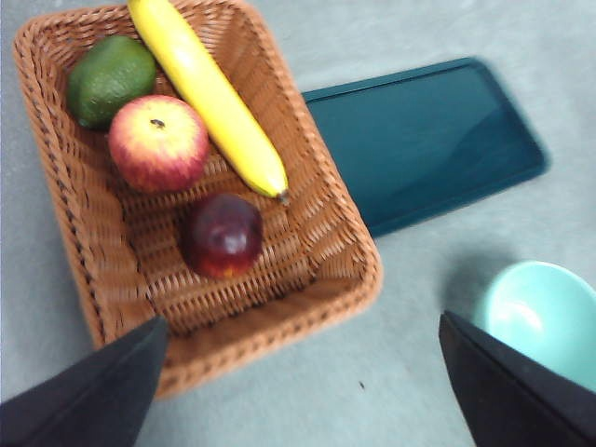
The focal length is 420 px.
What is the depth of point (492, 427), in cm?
9.5
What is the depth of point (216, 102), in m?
0.34
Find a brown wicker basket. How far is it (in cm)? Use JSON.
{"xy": [56, 186], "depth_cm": 28.0}
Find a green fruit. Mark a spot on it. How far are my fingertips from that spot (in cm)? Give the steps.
Where the fingertips would meet: pixel (308, 325), depth ≈ 12.3 cm
Green fruit: pixel (110, 78), depth ≈ 31.3 cm
Ahead = object depth - fingertip depth = 31.3 - 12.3 = 19.0 cm
Right of the fingertips ≈ -14.4 cm
Down from the fingertips ≈ -13.7 cm
Distance = √(ahead² + right² + down²) = √(19.0² + (-14.4)² + (-13.7)²) = 27.5 cm
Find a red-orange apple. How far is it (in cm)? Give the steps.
Pixel: (159, 142)
Edge pixels: (109, 147), (208, 140)
Size in pixels = √((208 - 109)² + (147 - 140)²) = 99 px
Actual size ≈ 6.8 cm
Depth = focal length × actual size / size in pixels = 420 × 6.8 / 99 = 28.8 cm
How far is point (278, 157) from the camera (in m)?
0.34
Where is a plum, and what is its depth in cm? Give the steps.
Pixel: (222, 236)
Edge pixels: (221, 195), (221, 277)
Size in pixels = 277 - 195 = 82 px
Actual size ≈ 5.8 cm
Depth = focal length × actual size / size in pixels = 420 × 5.8 / 82 = 29.7 cm
